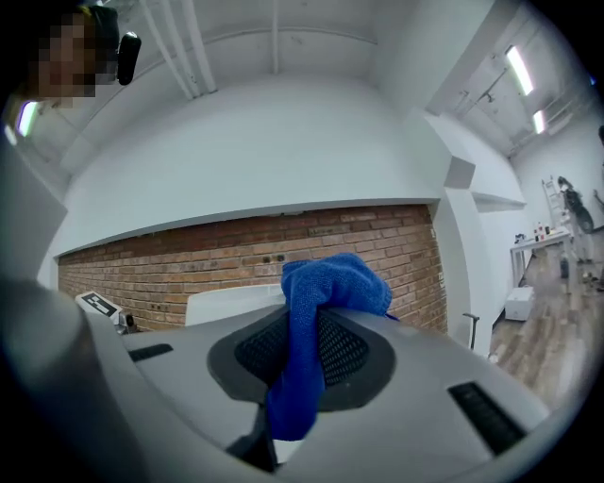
Input: camera to the spot at pixel (339, 319) distance pls
In cm, please.
Output: 8.1 centimeters
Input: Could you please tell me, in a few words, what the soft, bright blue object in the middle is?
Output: A blue cloth
Input: Of the spot at pixel (268, 267) and the cloth @ (304, 325), which one is farther from the camera?
Output: The spot at pixel (268, 267)
Input: dist the cloth @ (304, 325) to the spot at pixel (366, 209) in cm?
Output: 84.4 centimeters
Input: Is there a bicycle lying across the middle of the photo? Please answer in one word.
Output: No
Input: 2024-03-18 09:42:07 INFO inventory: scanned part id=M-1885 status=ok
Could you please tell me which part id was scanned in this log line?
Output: The scanned part id is M-1885.
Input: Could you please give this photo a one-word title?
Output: Workshop
